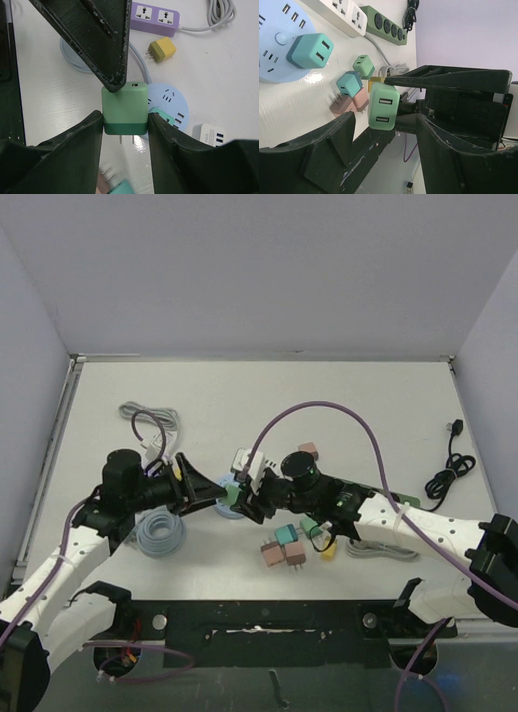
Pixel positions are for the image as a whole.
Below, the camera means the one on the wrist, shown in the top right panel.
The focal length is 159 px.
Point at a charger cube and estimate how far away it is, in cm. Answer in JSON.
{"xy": [309, 50], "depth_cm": 18.2}
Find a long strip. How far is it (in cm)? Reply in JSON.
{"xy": [385, 25], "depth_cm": 41.4}
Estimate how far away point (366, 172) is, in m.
0.450
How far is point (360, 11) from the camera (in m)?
0.317
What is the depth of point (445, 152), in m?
0.066
